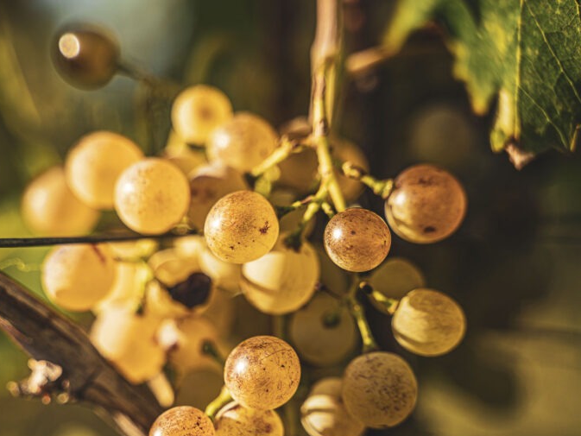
How far does the camera sit from the yellow grape at (281,279)? [inches] Reply in plain English.
Looks like 5.0 in.
Please report the distance between the lens and the ripe grape at (426,205). [inches] Reply in plain English.
Estimated at 4.9 in.
How far away does the green grape at (129,340) sit from the point where this was shot? [inches] Reply in plain English.
About 5.7 in from the camera.
Camera-to-surface at (189,394) range? [inches] Reply in plain English.
It's roughly 5.5 in from the lens.
